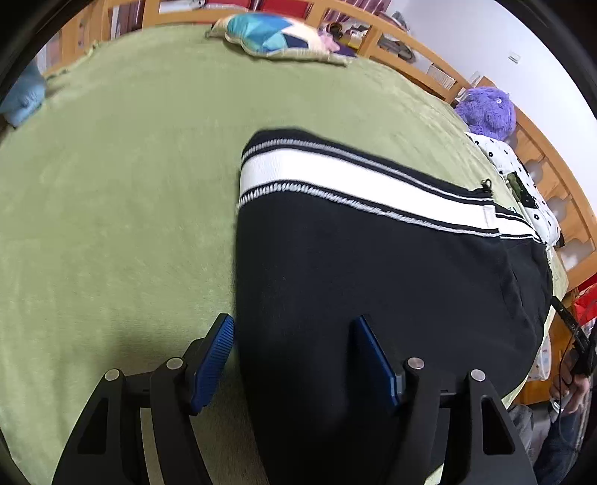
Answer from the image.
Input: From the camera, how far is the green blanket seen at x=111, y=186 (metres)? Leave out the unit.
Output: 0.131
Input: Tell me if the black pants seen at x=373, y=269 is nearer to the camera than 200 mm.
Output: Yes
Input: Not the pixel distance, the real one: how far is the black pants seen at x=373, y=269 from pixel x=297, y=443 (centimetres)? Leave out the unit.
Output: 10.6
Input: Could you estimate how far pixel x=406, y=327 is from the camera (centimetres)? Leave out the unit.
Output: 12.5
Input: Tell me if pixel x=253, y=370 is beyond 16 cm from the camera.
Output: No
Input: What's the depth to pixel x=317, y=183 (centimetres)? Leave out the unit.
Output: 14.4
